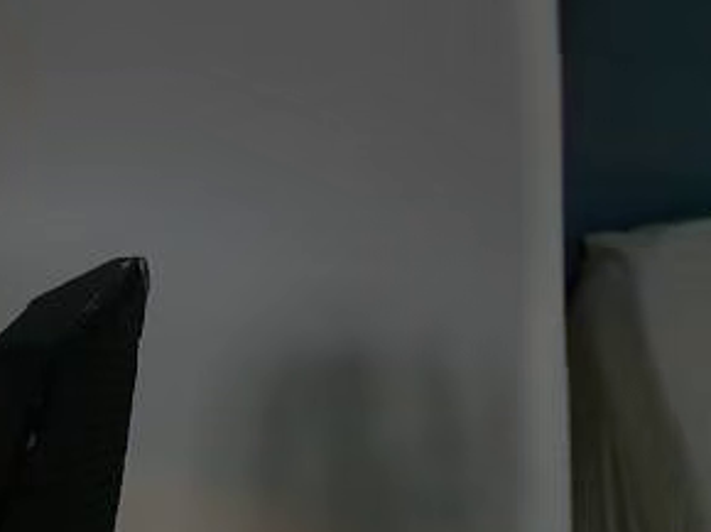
Q: How far into the scene is the surface at (364, 40), counting from the camera in cm? A rough figure will do. Return JSON.
A: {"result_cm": 40}
Q: How far into the scene is the surface at (187, 11), counting from the camera in cm? A rough figure will do. Return JSON.
A: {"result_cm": 40}
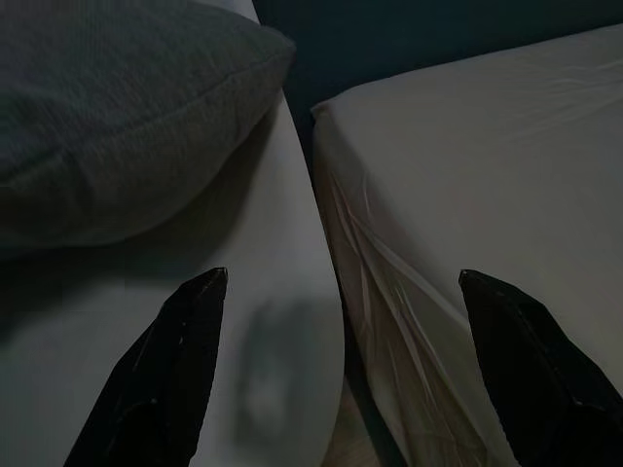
Q: How far into the scene is the surface at (460, 208), counting from the camera in cm? A rough figure will do. Return JSON.
A: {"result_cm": 36}
Q: How far into the scene is the surface at (248, 252), counting from the camera in cm? A rough figure will do. Return JSON.
A: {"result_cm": 27}
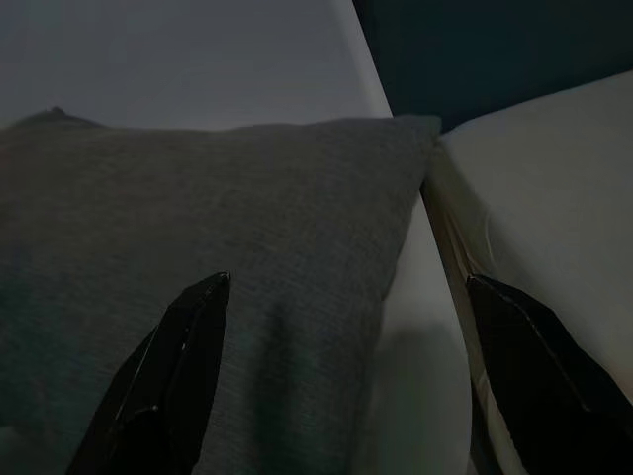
Q: How far into the scene is the surface at (54, 274), counting from the camera in cm? A rough figure will do. Return JSON.
A: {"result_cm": 18}
Q: How far into the scene is the surface at (138, 412), counting from the camera in cm? A rough figure will do. Return JSON.
A: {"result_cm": 7}
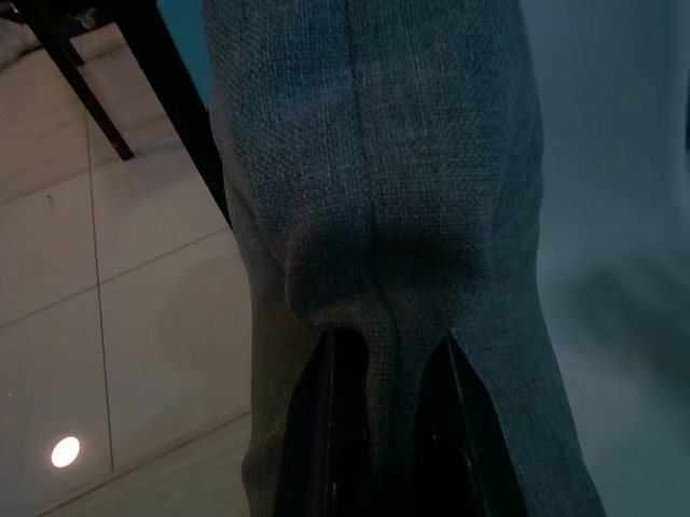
Q: How far into the scene is the surface at (196, 458), counting from the camera in cm? A rough figure will do. Return JSON.
A: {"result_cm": 85}
Q: How far into the scene is the surface at (333, 320), counting from the camera in cm? A rough figure will do. Return JSON.
A: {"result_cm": 8}
